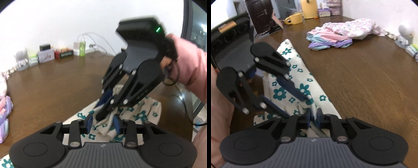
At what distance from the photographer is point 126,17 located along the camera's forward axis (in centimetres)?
78.6

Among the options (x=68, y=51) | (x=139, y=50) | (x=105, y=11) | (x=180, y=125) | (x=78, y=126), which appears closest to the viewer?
(x=78, y=126)

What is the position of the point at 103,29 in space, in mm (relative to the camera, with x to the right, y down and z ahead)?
(-4, -571, 716)

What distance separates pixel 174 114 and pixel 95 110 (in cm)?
24.1

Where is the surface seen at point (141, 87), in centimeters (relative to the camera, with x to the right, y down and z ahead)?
(5.5, -1.0, 13.2)

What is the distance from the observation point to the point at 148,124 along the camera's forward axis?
0.09m

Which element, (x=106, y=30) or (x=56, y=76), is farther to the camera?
(x=106, y=30)

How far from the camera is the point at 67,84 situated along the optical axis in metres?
0.30

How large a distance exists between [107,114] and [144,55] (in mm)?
122

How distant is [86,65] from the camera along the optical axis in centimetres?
43.9

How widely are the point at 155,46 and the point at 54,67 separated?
431mm

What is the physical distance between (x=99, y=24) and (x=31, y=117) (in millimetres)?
814

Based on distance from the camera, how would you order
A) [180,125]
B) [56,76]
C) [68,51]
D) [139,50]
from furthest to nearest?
[68,51] > [56,76] > [180,125] > [139,50]

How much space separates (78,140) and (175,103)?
13.65 inches

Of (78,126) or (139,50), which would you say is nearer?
(78,126)

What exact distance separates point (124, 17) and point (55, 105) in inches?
41.98

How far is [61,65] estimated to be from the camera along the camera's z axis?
16.99 inches

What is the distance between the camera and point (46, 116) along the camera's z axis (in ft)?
0.63

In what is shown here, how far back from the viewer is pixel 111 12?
2.128 feet

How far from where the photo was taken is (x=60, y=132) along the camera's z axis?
3.14 inches

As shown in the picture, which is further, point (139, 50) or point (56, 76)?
point (56, 76)

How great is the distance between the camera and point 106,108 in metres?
0.17

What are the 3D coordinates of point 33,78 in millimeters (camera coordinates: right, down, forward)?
(-290, -65, 320)
